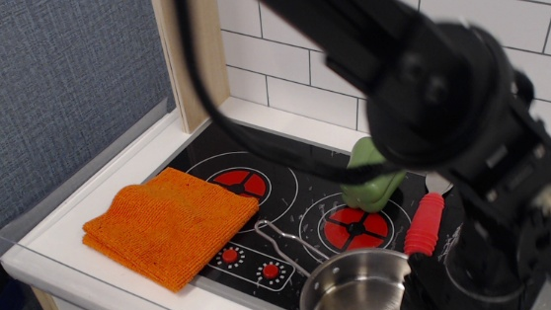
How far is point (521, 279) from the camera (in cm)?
27.7
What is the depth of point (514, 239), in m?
0.267
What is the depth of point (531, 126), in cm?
20.6
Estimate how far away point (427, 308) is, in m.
0.364
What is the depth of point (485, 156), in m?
0.212
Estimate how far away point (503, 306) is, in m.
0.311
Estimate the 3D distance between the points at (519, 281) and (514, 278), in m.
0.015
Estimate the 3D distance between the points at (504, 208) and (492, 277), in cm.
5.9
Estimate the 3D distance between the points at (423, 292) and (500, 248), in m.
0.102
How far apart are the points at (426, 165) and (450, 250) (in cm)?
12.7
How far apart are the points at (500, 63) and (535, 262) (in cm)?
12.0
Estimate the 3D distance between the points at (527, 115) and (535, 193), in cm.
4.0
